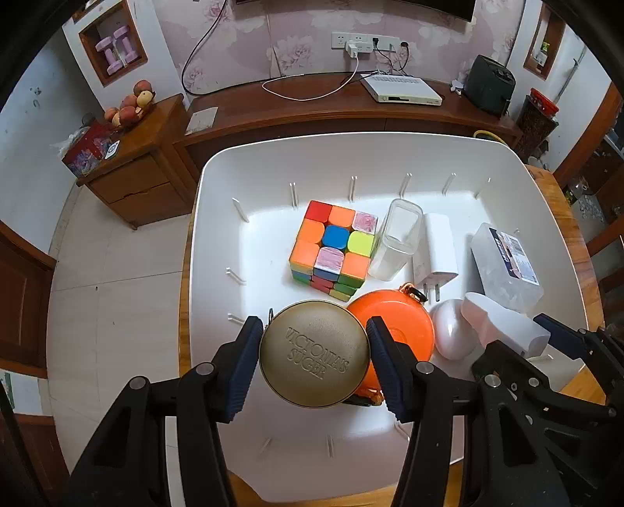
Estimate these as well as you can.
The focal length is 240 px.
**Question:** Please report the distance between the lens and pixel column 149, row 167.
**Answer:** 70.6 cm.

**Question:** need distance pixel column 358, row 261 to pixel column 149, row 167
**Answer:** My estimate is 92.1 cm.

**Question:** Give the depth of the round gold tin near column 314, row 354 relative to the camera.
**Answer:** Maybe 10.1 cm.

